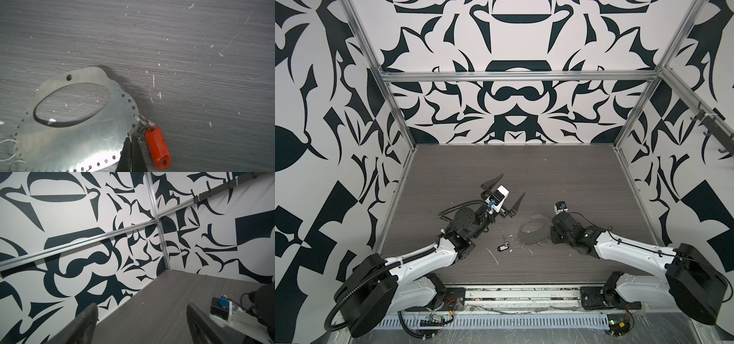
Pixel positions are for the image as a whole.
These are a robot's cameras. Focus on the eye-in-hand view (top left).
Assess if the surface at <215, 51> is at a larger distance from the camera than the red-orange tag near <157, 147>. Yes.
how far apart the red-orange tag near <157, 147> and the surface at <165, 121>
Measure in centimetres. 3.4 cm.
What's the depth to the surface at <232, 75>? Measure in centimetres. 13.7 cm.
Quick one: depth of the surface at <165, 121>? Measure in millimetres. 129 mm.
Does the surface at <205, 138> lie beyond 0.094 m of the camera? Yes.
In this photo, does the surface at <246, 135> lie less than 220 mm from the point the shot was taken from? Yes.
